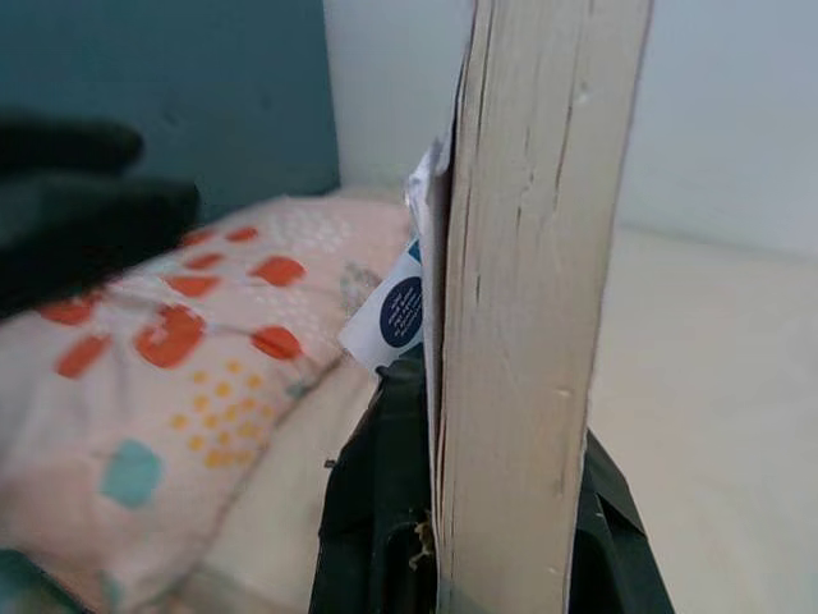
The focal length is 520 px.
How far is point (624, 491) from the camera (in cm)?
7.3
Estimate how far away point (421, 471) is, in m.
0.070
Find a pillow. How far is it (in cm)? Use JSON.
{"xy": [192, 384], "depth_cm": 51.2}
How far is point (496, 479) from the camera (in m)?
0.061
